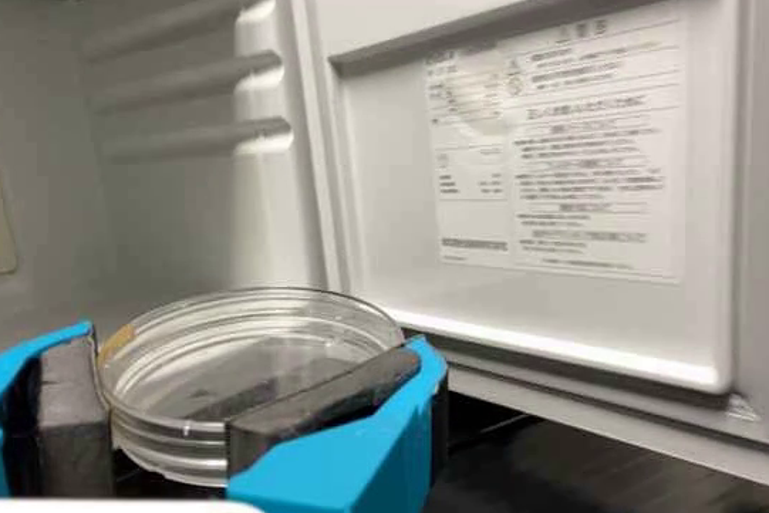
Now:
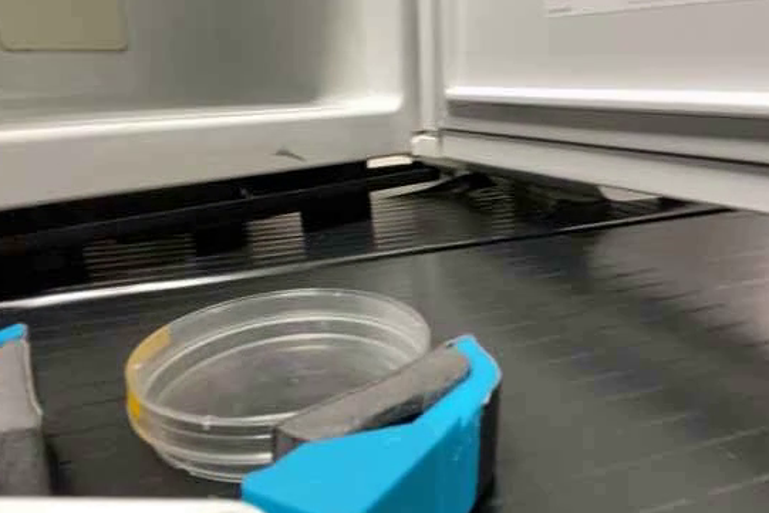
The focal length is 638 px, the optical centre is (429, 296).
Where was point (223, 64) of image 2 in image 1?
[123, 262]
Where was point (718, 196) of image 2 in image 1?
[612, 432]
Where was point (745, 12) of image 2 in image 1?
[615, 288]
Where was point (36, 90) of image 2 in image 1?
out of view
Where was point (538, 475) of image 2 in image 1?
out of view
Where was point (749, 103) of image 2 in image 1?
[630, 365]
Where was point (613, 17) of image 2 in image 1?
[502, 272]
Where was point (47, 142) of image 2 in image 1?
out of view
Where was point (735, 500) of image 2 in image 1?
out of view
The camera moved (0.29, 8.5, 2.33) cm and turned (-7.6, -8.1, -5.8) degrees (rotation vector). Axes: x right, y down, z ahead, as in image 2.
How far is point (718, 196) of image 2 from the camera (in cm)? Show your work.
Match in image 1: (612, 432)
Lens distortion: small
With the camera's turn undone = (612, 432) rotated by (7.6, 8.1, 5.8) degrees = (698, 373)
Disparity in y = 373 - 196 = 177 px
Pixels from centre = 373 - 296 = 77 px
Depth = (focal length * move down - pixels from centre * move ahead) / disparity = (638 * 8.5 - 77 * 2.33) / 177 = (5423 - 179.41) / 177 = 5243.59 / 177 = 29.6 cm
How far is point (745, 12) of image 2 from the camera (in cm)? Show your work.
Match in image 1: (615, 288)
Lens distortion: small
With the camera's turn undone = (615, 288) rotated by (7.6, 8.1, 5.8) degrees = (724, 225)
Disparity in y = 225 - 12 = 213 px
Pixels from centre = 225 - 296 = -71 px
Depth = (focal length * move down - pixels from centre * move ahead) / disparity = (638 * 8.5 - (-71) * 2.33) / 213 = (5423 - (-165.43)) / 213 = 5588.43 / 213 = 26.2 cm
